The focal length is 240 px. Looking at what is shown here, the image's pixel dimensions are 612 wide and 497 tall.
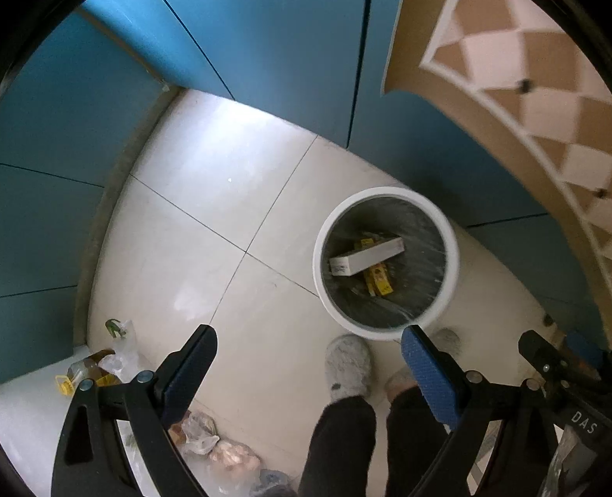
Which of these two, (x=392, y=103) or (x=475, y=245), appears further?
(x=475, y=245)

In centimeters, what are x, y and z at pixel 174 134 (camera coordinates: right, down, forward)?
(-48.3, -42.4, 71.0)

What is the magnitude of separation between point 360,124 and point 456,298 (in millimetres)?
537

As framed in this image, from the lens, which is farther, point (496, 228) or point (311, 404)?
point (311, 404)

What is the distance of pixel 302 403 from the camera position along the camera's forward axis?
66.3 cm

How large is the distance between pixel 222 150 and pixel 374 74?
0.585 meters

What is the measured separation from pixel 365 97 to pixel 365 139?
5.84 inches

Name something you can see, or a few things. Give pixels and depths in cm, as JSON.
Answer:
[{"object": "pale floor tiles", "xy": [213, 213], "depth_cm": 69.1}]

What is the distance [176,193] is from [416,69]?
2.533ft

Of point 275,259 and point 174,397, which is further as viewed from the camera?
point 275,259

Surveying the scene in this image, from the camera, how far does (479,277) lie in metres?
0.573

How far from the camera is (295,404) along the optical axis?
2.184 ft

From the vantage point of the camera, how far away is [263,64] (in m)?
0.319

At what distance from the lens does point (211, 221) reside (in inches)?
27.23

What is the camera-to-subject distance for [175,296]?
70.8 centimetres

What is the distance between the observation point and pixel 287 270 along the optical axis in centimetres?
66.8

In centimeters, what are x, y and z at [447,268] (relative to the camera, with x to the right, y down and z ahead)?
(25.3, 3.3, 37.0)

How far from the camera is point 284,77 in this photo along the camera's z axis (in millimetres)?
343
